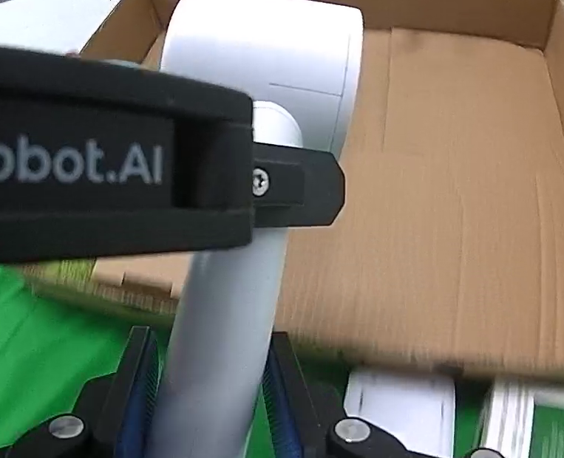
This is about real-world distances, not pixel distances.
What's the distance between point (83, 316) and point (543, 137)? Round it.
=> 37 centimeters
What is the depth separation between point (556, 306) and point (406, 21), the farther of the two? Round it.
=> 16 centimeters
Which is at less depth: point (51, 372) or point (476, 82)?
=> point (51, 372)
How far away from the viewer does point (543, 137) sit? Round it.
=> 31 centimeters
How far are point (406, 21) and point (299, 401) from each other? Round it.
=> 40 centimeters
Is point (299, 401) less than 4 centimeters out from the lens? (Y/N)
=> N
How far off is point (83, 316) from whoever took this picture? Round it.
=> 30 centimeters
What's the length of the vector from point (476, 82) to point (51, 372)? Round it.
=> 40 centimeters
